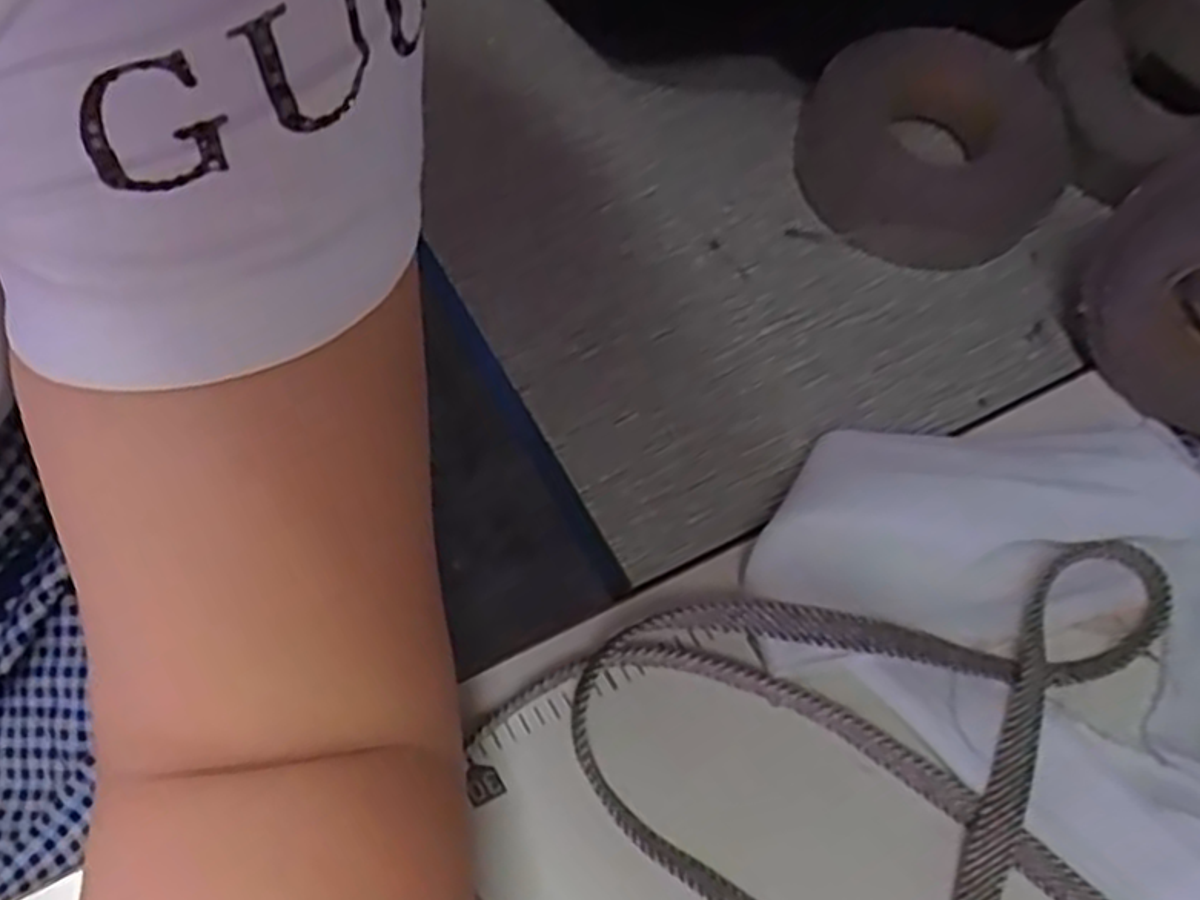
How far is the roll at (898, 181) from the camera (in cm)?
39.0
